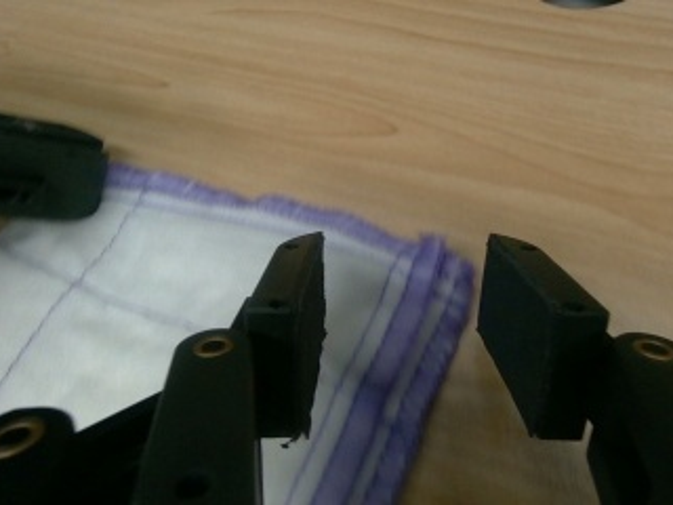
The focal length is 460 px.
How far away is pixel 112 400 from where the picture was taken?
10.0 cm

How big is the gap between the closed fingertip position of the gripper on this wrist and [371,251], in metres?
0.019

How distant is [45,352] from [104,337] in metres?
0.017

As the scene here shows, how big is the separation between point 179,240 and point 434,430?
9.0 centimetres

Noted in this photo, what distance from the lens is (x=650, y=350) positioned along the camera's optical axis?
0.066 metres

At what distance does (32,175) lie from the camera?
0.457 feet

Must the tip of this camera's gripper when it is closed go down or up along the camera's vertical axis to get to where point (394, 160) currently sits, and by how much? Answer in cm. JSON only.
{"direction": "up", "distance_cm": 3.6}

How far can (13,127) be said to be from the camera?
139 millimetres

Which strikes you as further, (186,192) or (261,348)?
(186,192)

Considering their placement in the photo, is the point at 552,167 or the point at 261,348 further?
the point at 552,167

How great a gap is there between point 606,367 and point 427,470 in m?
0.053

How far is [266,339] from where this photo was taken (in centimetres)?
7.0

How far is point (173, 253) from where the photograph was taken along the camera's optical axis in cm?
13.9

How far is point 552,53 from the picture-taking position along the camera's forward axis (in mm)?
160

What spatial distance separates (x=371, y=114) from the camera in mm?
160

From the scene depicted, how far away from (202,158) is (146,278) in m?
0.050

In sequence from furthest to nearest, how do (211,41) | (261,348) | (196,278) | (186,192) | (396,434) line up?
(211,41), (186,192), (196,278), (396,434), (261,348)

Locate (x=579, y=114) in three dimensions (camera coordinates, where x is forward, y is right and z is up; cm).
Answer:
(14.5, 7.9, 4.5)

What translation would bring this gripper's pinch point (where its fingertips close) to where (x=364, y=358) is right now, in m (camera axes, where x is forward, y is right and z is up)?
(0.005, -0.007, -0.021)

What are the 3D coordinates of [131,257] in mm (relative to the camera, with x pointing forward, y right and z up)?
(141, -62, -2)

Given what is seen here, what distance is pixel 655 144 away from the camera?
13.4 centimetres

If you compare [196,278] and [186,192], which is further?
[186,192]

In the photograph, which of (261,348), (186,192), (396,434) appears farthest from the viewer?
(186,192)

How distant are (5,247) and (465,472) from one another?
6.02 inches

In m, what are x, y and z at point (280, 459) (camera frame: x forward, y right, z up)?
(0.109, -0.013, -0.049)

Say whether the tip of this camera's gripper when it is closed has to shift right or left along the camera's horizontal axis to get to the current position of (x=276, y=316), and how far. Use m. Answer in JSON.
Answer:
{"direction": "left", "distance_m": 0.023}
